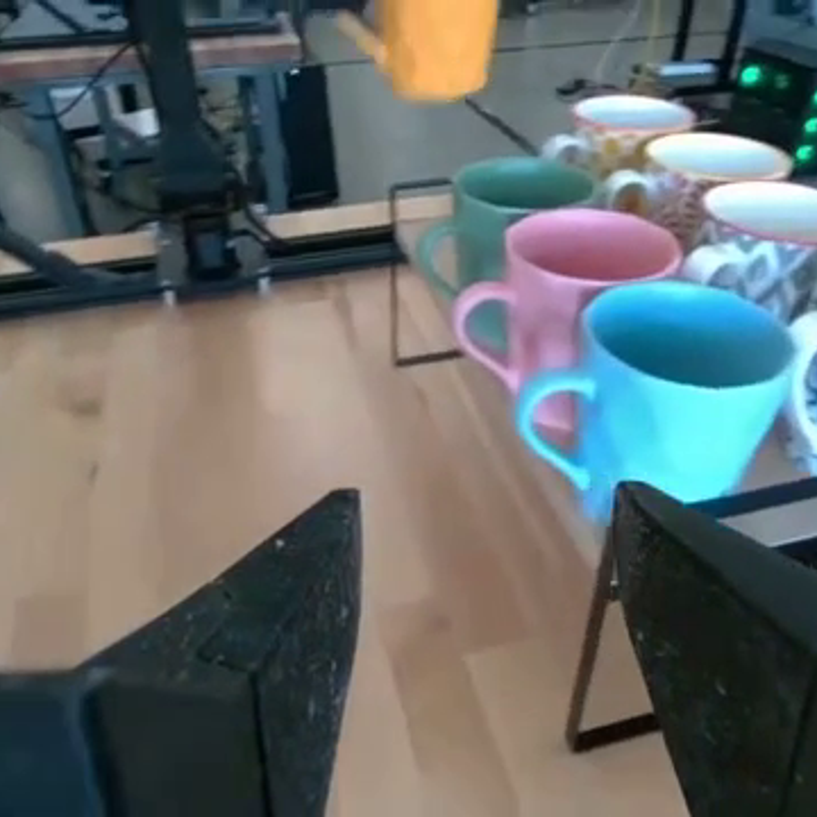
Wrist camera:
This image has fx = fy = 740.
Which way should the camera turn, right or left, for the cup to leave the frame before whatever is at the centre of the current view does? left
Using screen coordinates where y increases downward, is the dy needed to move a cursor from the cup to the handle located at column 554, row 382 negative or positive? positive
If the gripper slid straight sideways into the cup, which side of the cup, as the camera sees it, would not take the hit, left or right? right
If this image were spun half a turn, would the gripper appear left of the handle? no
If the gripper ignored the item closer to the image's bottom edge, which of the handle or the cup would it pick? the cup
From the camera's view, if a tape measure were pulled out from the gripper to reach the handle, which way would it extend, right or left? right
